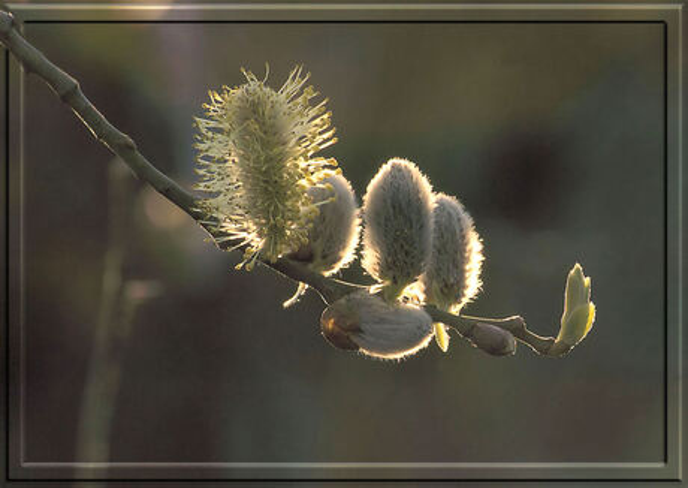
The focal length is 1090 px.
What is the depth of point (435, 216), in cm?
17.3
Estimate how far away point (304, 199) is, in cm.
18.0
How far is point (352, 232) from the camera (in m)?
0.18
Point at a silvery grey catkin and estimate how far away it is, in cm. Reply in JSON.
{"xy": [452, 261], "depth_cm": 17.3}
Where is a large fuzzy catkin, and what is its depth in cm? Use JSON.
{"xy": [263, 163], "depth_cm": 18.4}
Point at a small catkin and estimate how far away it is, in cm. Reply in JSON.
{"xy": [397, 225], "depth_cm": 16.6}
